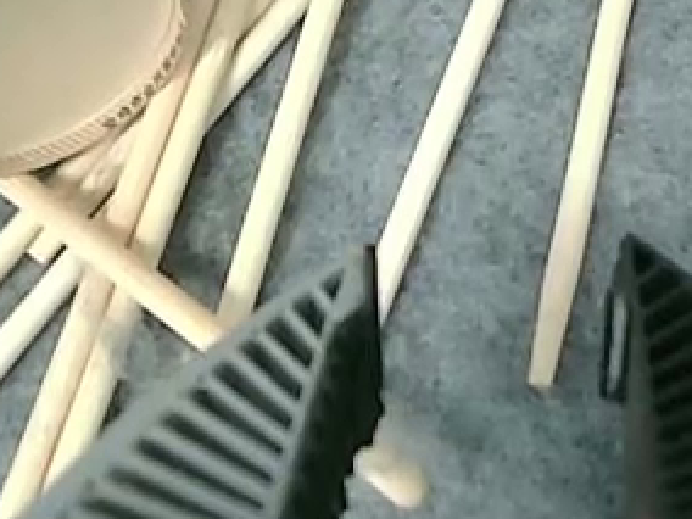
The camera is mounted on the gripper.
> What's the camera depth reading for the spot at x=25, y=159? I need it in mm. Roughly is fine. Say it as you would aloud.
One hundred ninety-four millimetres.
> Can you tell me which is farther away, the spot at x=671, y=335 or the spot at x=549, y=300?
The spot at x=549, y=300.
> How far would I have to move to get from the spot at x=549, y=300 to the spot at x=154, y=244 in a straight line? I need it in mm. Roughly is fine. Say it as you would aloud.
Sixty-eight millimetres.
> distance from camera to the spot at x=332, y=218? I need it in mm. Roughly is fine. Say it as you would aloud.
One hundred ninety-four millimetres.
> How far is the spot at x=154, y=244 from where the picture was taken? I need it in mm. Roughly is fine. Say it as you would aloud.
One hundred ninety-three millimetres.
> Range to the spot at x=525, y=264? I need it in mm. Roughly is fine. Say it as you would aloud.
One hundred eighty-three millimetres.
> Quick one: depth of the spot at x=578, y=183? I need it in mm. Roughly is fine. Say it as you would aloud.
One hundred eighty-one millimetres.
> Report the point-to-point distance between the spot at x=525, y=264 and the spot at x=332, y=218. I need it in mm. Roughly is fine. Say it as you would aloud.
Thirty-five millimetres.
